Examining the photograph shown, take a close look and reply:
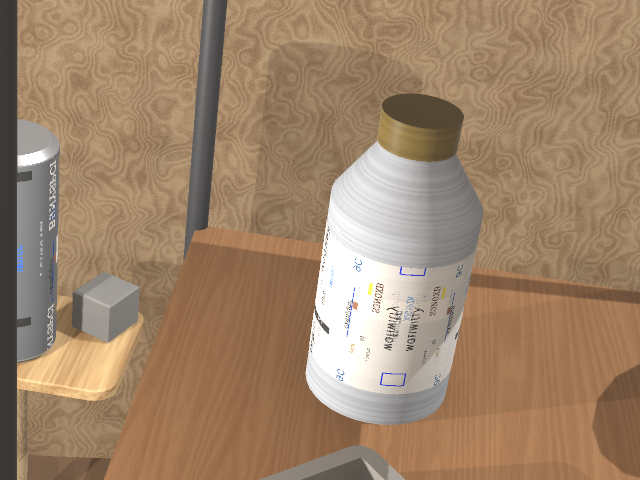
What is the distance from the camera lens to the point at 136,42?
1093mm

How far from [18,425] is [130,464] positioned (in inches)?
13.87

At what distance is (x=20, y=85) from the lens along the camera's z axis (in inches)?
43.50

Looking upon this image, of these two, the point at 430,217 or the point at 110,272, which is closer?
the point at 430,217

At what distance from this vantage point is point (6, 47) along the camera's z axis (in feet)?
0.787

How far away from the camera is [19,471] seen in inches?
31.95

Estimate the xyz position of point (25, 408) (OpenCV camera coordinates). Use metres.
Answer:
(-0.182, 0.104, 0.790)

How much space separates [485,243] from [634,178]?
0.152 meters

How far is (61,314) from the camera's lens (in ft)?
2.573

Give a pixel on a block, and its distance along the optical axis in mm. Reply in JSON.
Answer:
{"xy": [105, 306], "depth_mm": 752}

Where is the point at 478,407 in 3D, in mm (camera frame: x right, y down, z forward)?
(64, 68, 517)

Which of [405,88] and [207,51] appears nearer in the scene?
[207,51]

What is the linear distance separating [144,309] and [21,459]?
0.432m

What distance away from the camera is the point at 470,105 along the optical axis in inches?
45.27

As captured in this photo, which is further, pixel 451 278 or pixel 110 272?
pixel 110 272

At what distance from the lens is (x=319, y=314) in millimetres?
497

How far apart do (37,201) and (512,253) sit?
64.4 centimetres

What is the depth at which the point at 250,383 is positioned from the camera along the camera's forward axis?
1.682ft
